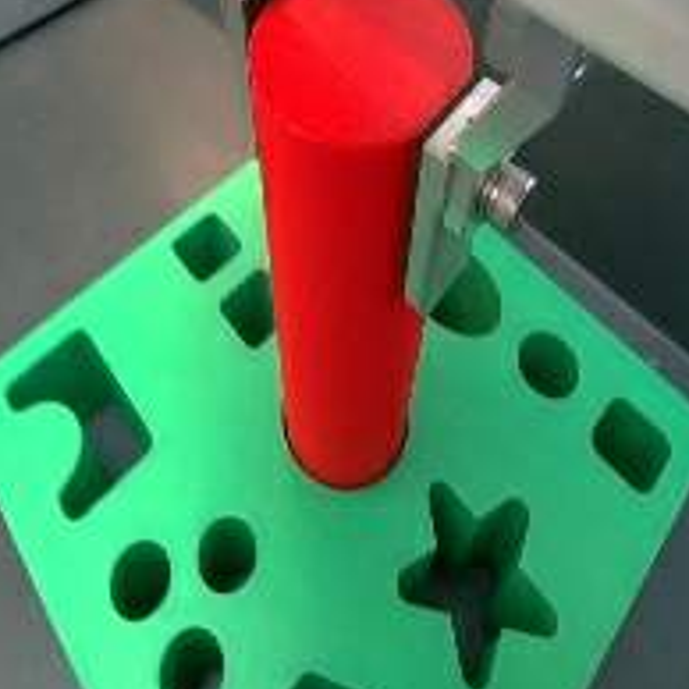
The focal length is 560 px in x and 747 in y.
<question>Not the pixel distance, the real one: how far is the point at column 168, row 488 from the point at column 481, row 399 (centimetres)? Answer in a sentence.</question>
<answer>I'd say 12.9 cm.</answer>
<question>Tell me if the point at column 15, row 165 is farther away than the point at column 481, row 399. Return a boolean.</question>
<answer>true</answer>
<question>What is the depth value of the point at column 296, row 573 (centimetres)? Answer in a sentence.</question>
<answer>The camera is 20.1 cm from the point at column 296, row 573.</answer>
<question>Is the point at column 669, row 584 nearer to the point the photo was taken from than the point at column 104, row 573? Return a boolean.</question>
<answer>false</answer>
